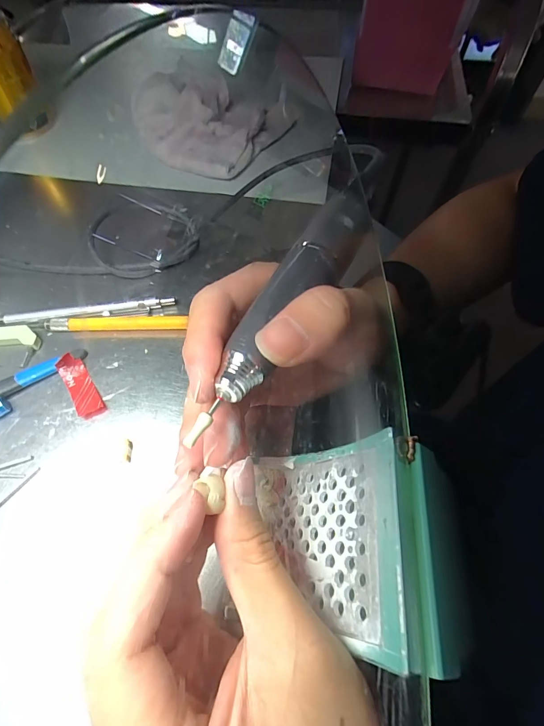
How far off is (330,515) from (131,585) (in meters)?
0.086

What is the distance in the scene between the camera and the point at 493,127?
567 millimetres

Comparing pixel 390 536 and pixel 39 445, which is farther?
pixel 39 445

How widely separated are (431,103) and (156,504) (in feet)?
2.481

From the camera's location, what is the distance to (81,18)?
83.3 cm

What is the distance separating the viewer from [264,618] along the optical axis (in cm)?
10.6

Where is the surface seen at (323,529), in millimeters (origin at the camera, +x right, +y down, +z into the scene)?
(21, 70, 148)

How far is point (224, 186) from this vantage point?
0.344m

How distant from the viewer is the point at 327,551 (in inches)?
5.59

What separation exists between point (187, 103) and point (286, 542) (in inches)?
14.33

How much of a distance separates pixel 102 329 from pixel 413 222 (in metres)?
0.610

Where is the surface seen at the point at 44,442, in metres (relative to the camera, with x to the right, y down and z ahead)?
(-0.137, 0.048, 0.198)

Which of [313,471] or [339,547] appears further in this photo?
[313,471]

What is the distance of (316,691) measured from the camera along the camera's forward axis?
9.7 centimetres

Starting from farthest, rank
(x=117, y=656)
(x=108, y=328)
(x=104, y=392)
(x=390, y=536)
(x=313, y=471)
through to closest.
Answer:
(x=108, y=328) > (x=104, y=392) > (x=313, y=471) > (x=390, y=536) > (x=117, y=656)

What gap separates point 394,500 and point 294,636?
0.053 meters

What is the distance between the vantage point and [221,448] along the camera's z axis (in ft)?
0.402

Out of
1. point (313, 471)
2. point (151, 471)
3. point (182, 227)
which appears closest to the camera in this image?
point (313, 471)

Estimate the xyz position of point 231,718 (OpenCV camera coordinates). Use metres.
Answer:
(-0.011, 0.097, 0.092)

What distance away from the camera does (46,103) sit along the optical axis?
1.191 ft

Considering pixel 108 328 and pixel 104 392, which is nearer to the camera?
pixel 104 392

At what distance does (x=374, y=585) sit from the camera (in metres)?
0.120

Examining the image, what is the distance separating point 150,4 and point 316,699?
4.322ft
